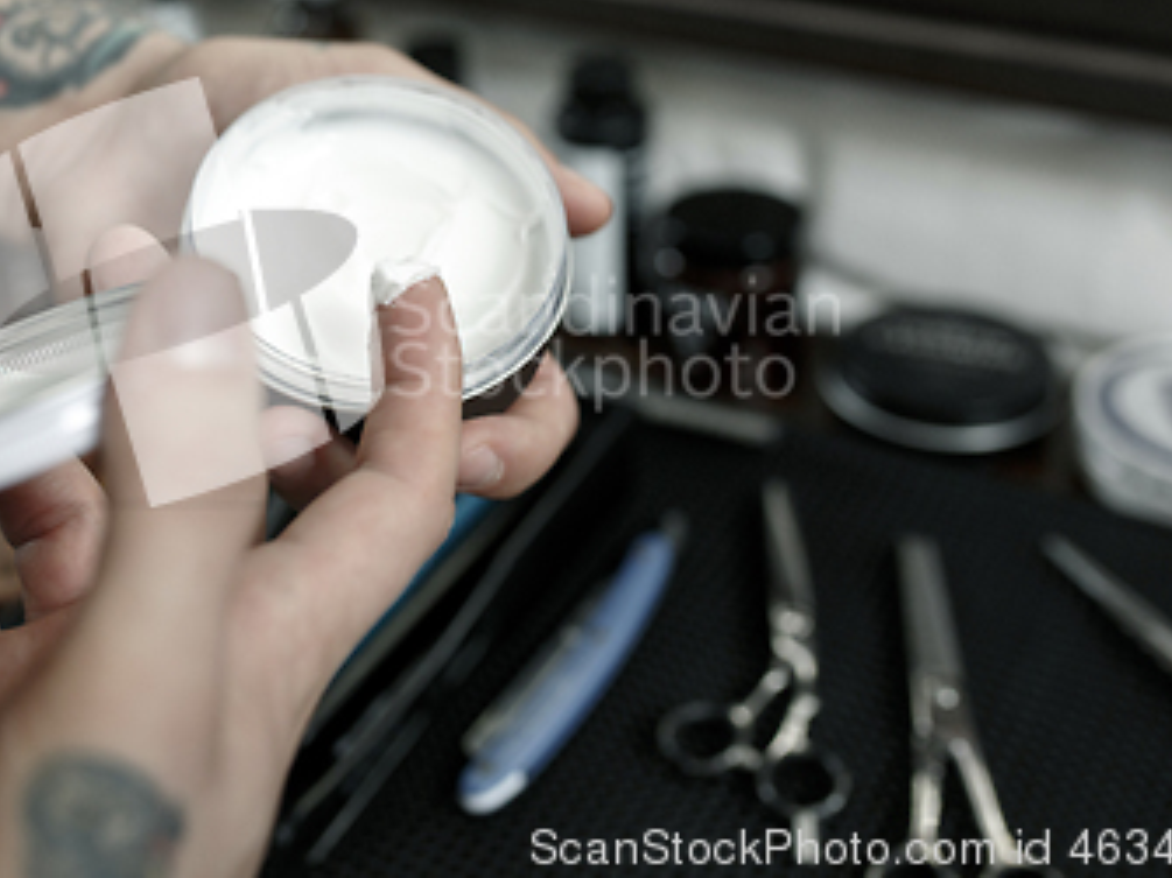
Question: Estimate how far from the lens the scissors at 792,673 is.
Answer: It's about 657 mm away.

Question: What's the minimum gripper opening that fits around the scissors at 792,673?
Answer: I'd say 56 mm.

